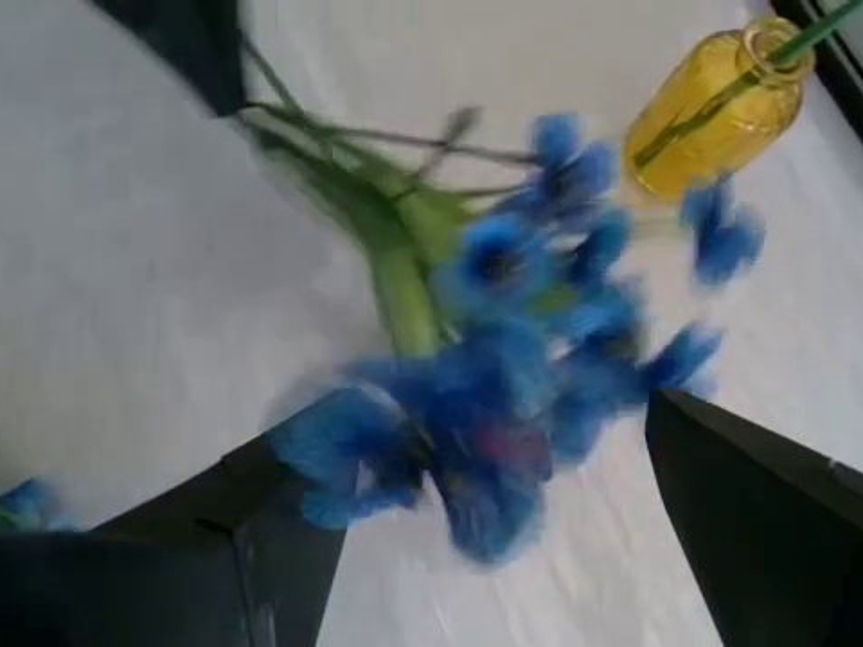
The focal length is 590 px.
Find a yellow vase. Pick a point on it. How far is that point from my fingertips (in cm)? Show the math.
Where the fingertips would meet: at (501, 426), depth ≈ 10.9 cm
Yellow vase: at (712, 150), depth ≈ 30.3 cm
Ahead = object depth - fingertip depth = 30.3 - 10.9 = 19.4 cm
Right of the fingertips ≈ 12.9 cm
Down from the fingertips ≈ -11.0 cm
Distance = √(ahead² + right² + down²) = √(19.4² + 12.9² + (-11.0)²) = 25.8 cm
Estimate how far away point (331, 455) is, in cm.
8.7
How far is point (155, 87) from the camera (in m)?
0.326
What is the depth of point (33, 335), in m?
0.278
